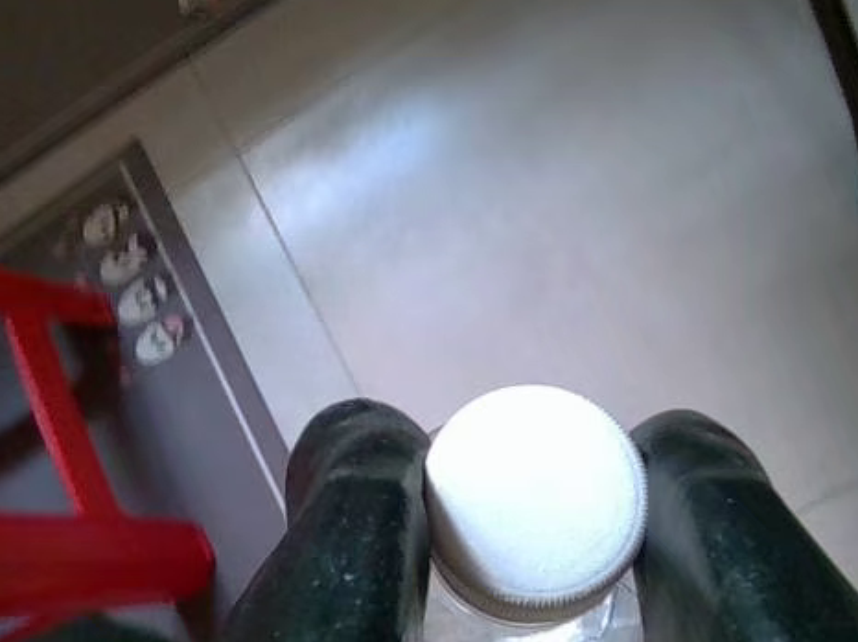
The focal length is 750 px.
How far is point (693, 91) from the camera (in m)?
0.71
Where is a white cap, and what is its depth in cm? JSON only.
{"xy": [534, 475], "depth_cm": 8.6}
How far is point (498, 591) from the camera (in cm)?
8.2
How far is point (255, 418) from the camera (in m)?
0.77
